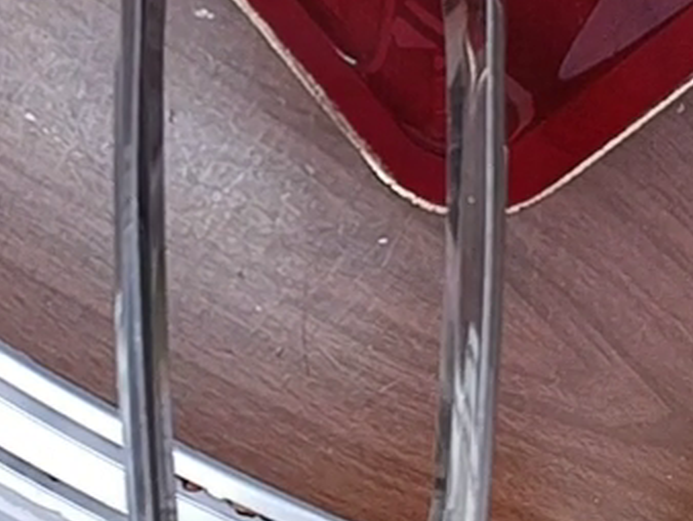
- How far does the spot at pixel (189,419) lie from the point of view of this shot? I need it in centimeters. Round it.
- Approximately 21 cm.
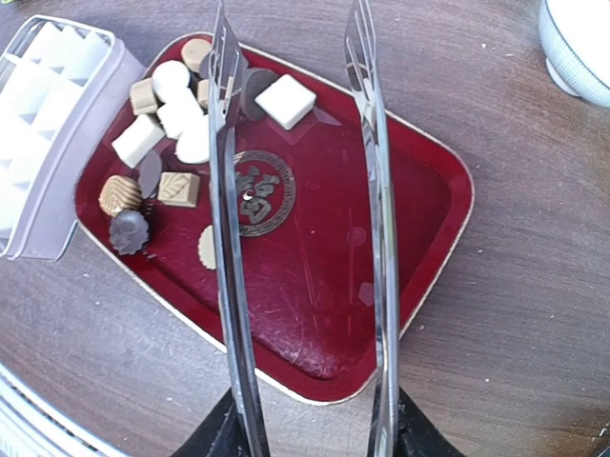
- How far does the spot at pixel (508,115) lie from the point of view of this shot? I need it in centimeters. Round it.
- Approximately 19 cm.
